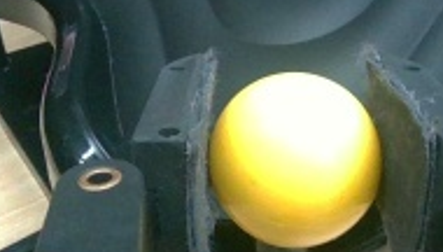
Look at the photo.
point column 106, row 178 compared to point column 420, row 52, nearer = Point column 106, row 178.
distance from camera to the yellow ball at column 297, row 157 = 7.8 cm.
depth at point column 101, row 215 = 6.4 cm.
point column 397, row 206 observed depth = 8.1 cm.
